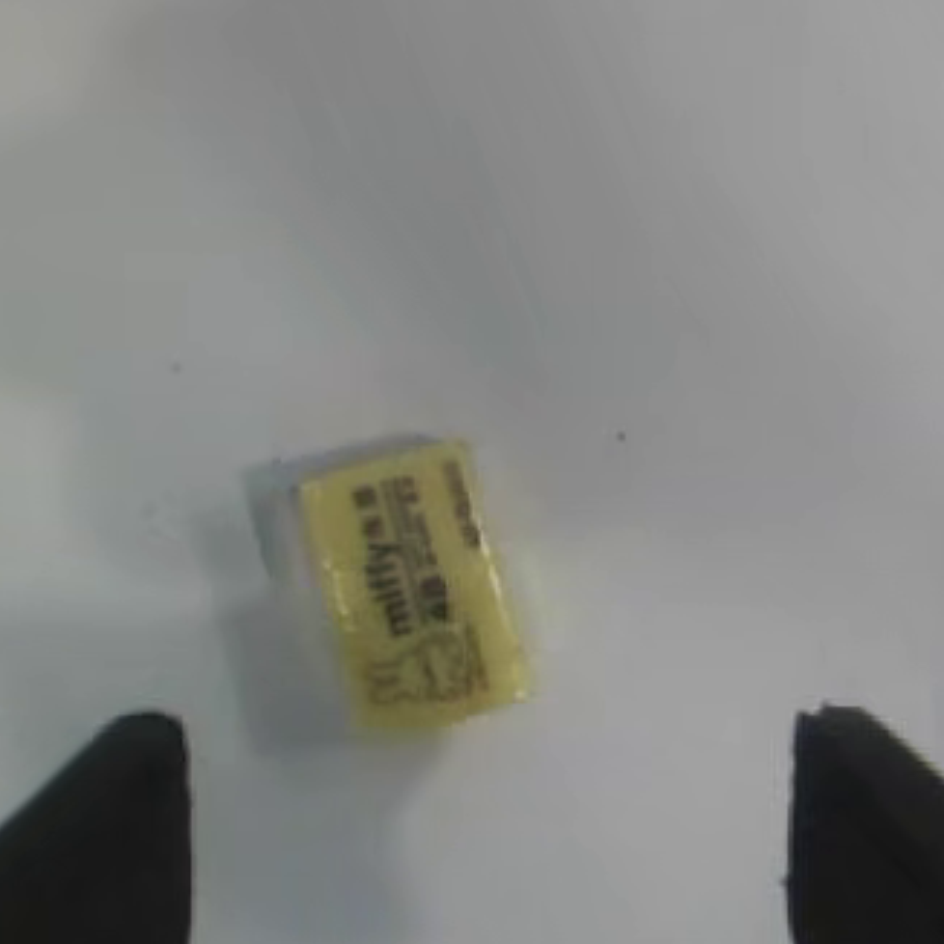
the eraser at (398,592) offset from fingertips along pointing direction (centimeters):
5
